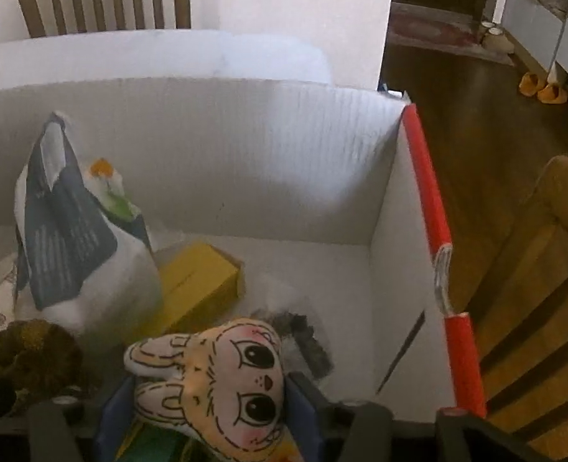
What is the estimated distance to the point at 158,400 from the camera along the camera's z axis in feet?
0.41

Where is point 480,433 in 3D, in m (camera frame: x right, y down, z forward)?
(0.040, 0.038, 0.080)

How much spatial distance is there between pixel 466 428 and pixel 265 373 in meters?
0.07

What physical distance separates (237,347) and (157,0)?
1134mm

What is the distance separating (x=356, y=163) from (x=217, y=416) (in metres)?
0.16

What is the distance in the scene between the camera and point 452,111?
186.4cm

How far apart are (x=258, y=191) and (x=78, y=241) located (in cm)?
12.1

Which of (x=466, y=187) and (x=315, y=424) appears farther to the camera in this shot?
(x=466, y=187)

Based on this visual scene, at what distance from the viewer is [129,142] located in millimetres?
243

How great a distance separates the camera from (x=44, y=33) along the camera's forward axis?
3.403 feet

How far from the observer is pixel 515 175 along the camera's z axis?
1.62 m

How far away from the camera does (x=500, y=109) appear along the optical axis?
1.94m

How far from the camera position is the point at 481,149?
1.70m

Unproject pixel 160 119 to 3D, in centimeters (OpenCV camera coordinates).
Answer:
(-6.3, -5.9, 23.2)

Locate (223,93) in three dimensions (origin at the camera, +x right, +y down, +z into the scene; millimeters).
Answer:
(-28, -69, 222)

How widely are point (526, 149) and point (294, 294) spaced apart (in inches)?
72.61

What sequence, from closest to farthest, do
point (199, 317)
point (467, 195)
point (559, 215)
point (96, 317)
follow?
1. point (96, 317)
2. point (199, 317)
3. point (559, 215)
4. point (467, 195)

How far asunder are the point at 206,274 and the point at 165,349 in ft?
0.32

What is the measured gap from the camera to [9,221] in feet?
0.93

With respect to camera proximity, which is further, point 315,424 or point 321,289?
point 321,289

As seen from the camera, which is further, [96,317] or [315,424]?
[96,317]

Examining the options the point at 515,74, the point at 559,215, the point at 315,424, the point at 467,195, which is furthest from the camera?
the point at 515,74

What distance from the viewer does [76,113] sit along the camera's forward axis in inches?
8.94
